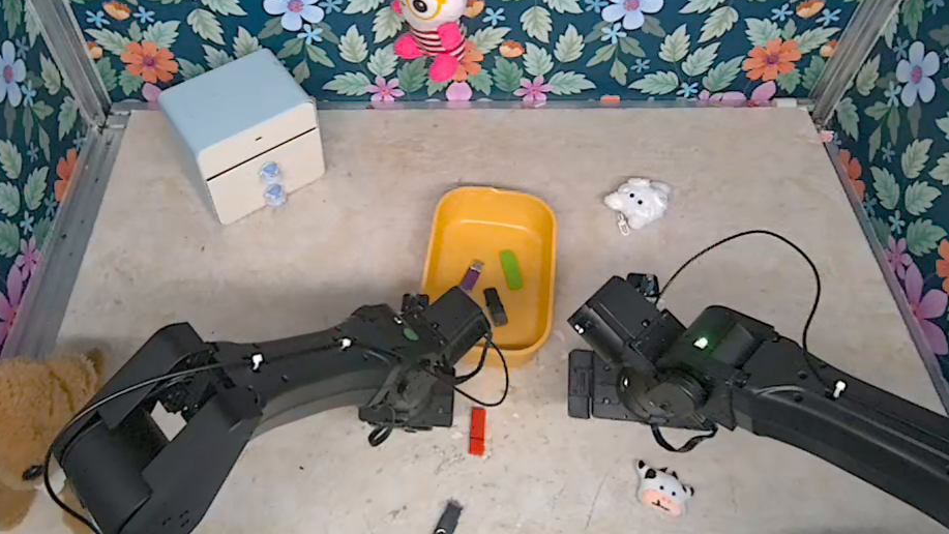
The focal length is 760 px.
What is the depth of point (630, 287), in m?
0.656
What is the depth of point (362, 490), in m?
0.857
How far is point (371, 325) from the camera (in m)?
0.660
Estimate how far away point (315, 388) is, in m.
0.556
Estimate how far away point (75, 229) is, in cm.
111.1
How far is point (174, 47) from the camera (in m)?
1.175
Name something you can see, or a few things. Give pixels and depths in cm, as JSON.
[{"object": "small cow figurine", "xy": [660, 487], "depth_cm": 82.6}, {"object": "white plush sheep toy", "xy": [641, 204], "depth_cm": 106.5}]
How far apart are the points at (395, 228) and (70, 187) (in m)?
0.528
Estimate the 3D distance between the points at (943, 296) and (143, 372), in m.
1.000
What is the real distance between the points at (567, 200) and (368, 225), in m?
0.291
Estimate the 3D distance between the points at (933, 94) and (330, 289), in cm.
84.9
